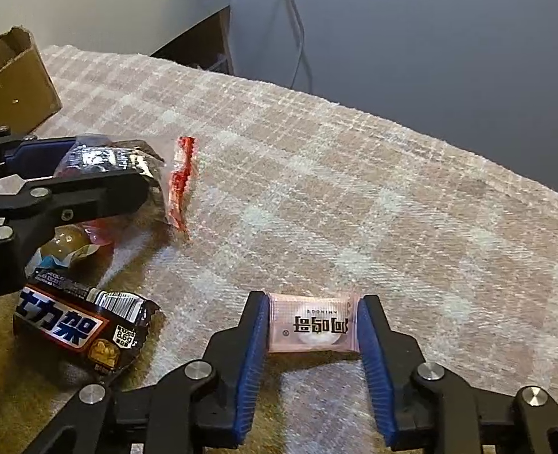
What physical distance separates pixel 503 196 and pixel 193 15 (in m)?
0.640

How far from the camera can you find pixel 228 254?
0.155 meters

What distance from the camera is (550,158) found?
0.488 m

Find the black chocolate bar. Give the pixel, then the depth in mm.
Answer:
[86,326], 122 mm

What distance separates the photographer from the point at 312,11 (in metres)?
0.555

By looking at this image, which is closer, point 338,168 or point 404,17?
point 338,168

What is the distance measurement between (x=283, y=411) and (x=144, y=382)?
0.057 meters

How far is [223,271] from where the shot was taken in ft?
0.495

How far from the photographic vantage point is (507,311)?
4.85 inches

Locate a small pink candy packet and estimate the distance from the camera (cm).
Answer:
(313, 323), 12.7 cm

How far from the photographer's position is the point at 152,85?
9.44 inches

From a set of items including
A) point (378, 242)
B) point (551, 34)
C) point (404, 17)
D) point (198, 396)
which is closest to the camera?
point (198, 396)

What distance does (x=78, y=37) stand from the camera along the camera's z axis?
0.404 m

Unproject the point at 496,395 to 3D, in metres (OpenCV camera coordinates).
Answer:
(0.053, 0.043, 0.068)

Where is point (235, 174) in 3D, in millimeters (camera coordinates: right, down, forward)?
(-23, -27, 181)

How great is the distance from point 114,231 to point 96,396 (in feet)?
0.362

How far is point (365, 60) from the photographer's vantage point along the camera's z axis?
0.579 metres

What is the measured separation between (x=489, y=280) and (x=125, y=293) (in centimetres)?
15.6

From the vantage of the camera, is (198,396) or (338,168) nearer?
(198,396)
